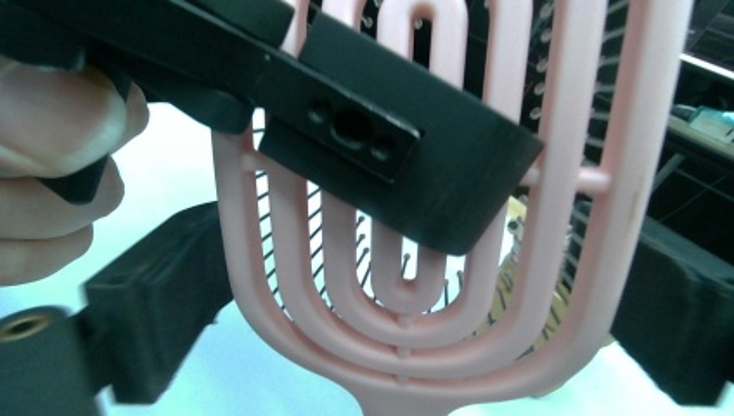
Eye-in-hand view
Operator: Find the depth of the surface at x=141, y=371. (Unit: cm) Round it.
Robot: 7 cm
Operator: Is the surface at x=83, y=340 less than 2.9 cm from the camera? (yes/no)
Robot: no
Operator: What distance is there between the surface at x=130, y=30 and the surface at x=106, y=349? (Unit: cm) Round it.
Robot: 6 cm
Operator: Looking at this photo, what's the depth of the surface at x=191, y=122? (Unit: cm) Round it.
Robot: 39 cm
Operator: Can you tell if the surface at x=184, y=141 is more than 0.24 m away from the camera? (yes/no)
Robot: yes
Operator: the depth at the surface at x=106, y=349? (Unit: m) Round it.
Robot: 0.07 m
